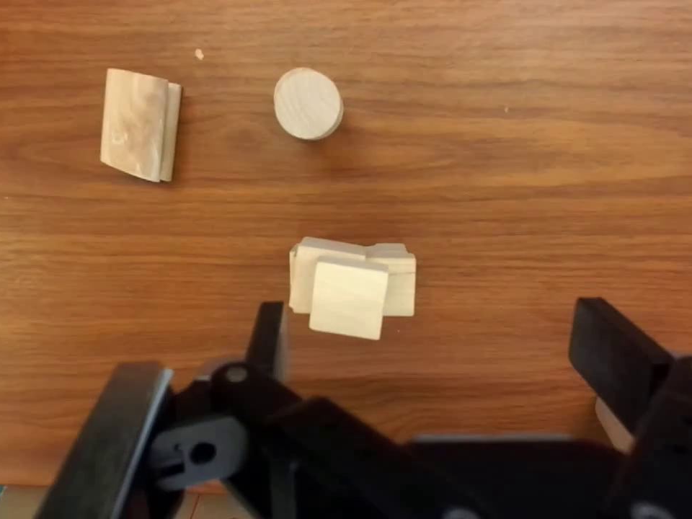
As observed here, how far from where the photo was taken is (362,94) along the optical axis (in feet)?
0.949

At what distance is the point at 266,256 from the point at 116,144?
9.9 centimetres

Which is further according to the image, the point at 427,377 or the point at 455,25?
the point at 427,377

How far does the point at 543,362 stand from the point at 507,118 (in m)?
0.143

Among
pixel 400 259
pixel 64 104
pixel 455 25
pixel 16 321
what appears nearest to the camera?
pixel 400 259

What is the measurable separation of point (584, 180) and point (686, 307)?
0.094m

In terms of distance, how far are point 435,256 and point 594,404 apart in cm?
13.1

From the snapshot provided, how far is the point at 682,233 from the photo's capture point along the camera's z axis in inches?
11.51

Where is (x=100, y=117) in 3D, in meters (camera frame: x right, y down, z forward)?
(-0.140, -0.081, 0.301)

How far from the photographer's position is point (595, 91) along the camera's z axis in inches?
11.06

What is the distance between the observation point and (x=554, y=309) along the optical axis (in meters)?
0.306

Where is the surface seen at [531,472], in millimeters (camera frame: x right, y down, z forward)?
(30, 34, 85)

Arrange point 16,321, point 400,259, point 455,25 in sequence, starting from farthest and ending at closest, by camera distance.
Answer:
point 16,321 → point 455,25 → point 400,259

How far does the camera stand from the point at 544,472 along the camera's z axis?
8.5cm

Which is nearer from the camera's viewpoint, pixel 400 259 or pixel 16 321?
pixel 400 259

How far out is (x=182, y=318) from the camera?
322 millimetres

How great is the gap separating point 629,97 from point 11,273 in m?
0.369

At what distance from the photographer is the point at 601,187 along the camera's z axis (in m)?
0.291

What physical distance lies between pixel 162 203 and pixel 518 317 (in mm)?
218

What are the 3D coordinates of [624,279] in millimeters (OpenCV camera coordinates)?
(157, 11, 300)

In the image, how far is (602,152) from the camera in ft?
0.941

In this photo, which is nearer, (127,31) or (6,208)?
(127,31)

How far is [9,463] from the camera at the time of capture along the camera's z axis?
351 mm
